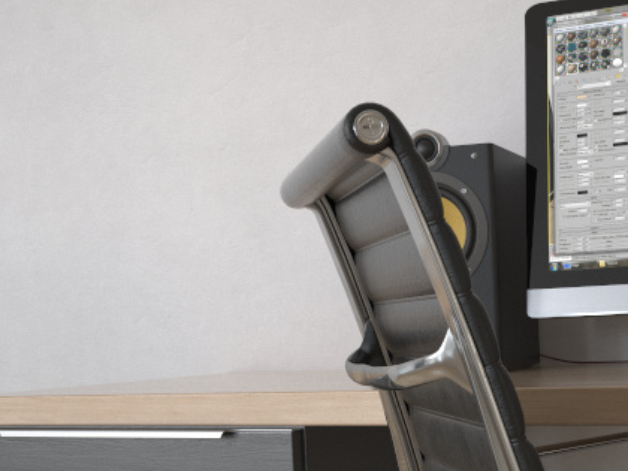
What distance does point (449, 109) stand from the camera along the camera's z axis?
2208 millimetres

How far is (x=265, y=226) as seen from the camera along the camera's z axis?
96.1 inches

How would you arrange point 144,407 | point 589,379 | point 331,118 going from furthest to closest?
point 331,118 > point 144,407 > point 589,379

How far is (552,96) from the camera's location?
6.24ft

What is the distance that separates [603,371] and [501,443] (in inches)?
31.3

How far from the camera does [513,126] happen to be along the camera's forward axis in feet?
7.00

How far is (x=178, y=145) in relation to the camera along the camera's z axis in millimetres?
2574

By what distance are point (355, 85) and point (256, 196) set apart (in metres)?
0.29

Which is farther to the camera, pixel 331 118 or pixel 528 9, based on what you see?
pixel 331 118

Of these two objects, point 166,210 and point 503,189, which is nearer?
point 503,189

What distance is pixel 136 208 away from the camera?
264 centimetres

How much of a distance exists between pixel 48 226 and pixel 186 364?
18.0 inches

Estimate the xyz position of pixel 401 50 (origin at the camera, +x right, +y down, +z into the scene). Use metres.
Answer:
(0.15, -0.31, 2.27)

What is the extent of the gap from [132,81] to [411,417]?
142 cm

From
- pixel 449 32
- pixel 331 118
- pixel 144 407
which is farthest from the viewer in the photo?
pixel 331 118

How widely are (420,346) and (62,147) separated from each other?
1680mm

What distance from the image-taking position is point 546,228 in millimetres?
1878

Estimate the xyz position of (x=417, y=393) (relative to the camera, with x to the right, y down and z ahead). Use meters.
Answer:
(0.10, 0.16, 1.31)

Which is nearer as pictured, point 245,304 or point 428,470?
point 428,470

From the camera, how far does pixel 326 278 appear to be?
2.35 metres

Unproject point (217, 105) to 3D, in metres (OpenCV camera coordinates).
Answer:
(-0.18, -0.24, 2.52)

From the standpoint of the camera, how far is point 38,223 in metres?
2.80

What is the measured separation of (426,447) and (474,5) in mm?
1030
